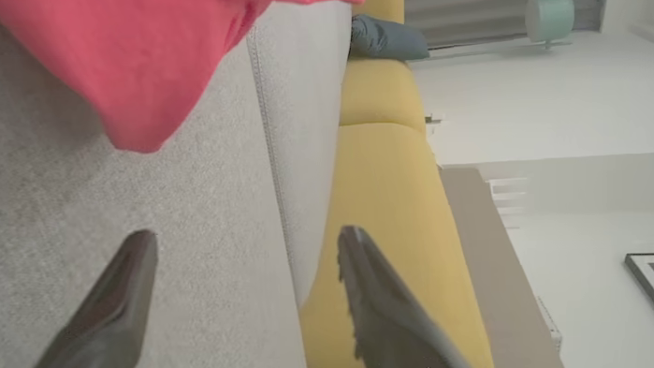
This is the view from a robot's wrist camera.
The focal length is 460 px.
Q1. Verify: the spot at (532, 93) has smaller depth from the camera than the spot at (12, 116).
[1] Yes [2] No
A1. [2] No

Q2. Which is farther from the spot the photo was taken from, the spot at (184, 256) or the spot at (569, 155)?
[1] the spot at (184, 256) [2] the spot at (569, 155)
A2. [2] the spot at (569, 155)

Q3. Determine whether the spot at (648, 51) is located at a distance greater than 5.1 m from the camera.
[1] Yes [2] No
A3. [2] No

Q4. distance from the spot at (653, 278) to the spot at (532, 93)?
[1] 0.57 m [2] 1.28 m [3] 0.38 m [4] 0.85 m
A4. [2] 1.28 m

Q5. Tell me the distance between the spot at (569, 155) and the spot at (184, 256).
[1] 2.14 m [2] 3.61 m
A5. [1] 2.14 m

Q6. How far away does the spot at (594, 242) sit from the point where this was shot?
[1] 1.99 m [2] 3.56 m
A6. [1] 1.99 m

